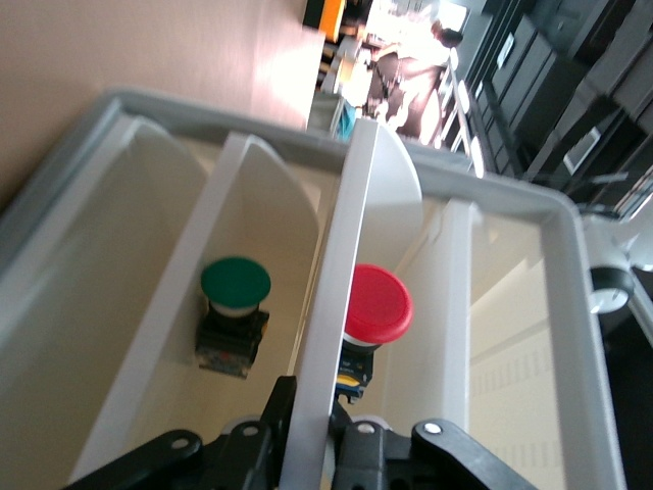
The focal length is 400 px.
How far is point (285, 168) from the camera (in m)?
0.236
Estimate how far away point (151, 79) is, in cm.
27.8
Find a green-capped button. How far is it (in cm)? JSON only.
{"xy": [235, 281], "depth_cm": 22.2}
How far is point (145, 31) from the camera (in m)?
0.256
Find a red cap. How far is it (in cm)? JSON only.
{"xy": [380, 313], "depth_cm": 17.1}
